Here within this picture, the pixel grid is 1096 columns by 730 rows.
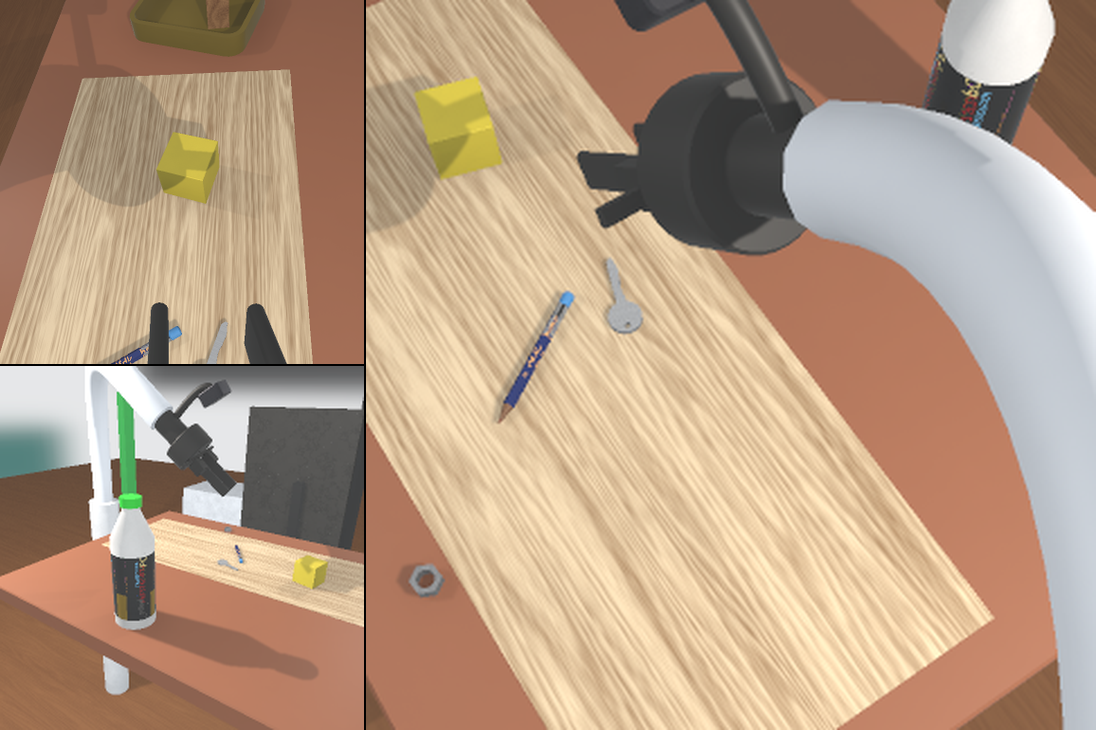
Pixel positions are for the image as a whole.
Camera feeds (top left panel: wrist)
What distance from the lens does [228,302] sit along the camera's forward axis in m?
0.299

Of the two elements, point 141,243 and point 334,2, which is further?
point 334,2

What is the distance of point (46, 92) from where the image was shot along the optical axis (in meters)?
0.449

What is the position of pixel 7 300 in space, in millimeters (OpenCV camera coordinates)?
(-152, 103, 321)

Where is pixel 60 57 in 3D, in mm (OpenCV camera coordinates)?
(-157, -161, 479)

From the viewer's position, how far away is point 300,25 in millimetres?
451

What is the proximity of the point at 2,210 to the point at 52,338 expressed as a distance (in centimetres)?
14.1

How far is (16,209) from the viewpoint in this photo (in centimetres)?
36.9

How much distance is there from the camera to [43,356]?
0.294 metres

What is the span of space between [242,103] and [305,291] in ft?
0.654

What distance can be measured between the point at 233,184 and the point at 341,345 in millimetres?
153

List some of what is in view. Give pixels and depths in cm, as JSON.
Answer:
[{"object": "tray", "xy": [196, 19], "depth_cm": 47.7}, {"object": "pencil", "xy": [143, 349], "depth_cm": 28.2}, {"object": "key", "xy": [218, 343], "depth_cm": 28.2}, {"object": "block", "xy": [217, 13], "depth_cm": 44.6}, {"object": "cube", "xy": [189, 167], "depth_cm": 31.8}]

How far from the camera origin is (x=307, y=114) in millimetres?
384

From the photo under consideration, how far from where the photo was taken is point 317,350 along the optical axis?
27.6 centimetres

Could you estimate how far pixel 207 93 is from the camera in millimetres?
415

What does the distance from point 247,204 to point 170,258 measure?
84mm
